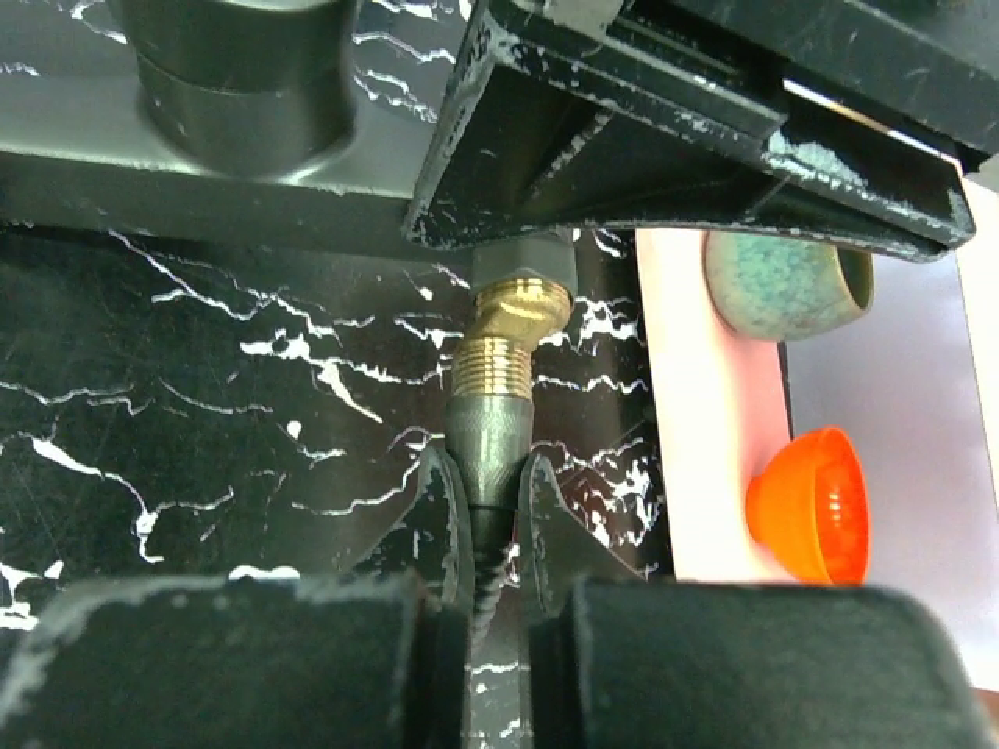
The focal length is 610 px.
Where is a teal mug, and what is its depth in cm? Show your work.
Position in the image: (778, 289)
Edge pixels: (706, 280), (871, 300)
Size in pixels = sqrt((871 - 706)^2 + (300 - 280)^2) = 166 px
Real size ≈ 11.3 cm
Distance from the camera = focal length * real size / size in pixels = 610 * 11.3 / 166 = 41.5 cm
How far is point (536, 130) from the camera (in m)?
0.117
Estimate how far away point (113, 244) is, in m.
0.193
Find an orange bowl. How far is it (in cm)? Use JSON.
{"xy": [806, 506], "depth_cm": 36.7}
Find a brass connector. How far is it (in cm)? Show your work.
Position in the image: (522, 311)
Edge pixels: (490, 394), (533, 278)
Size in pixels = sqrt((533 - 490)^2 + (394 - 278)^2) = 124 px
Real size ≈ 3.1 cm
Distance from the camera = focal length * real size / size in pixels = 610 * 3.1 / 124 = 15.2 cm
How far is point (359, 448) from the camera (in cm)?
24.8
